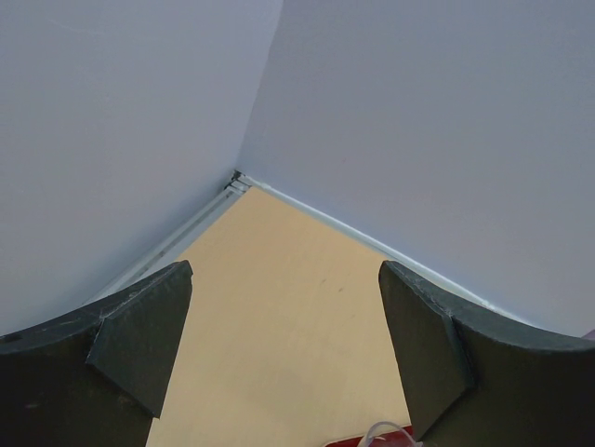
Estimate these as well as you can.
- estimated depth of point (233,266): 57.9 cm
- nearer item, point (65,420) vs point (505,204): point (65,420)
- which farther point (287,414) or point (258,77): point (258,77)
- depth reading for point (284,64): 65.5 cm
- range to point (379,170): 69.8 cm
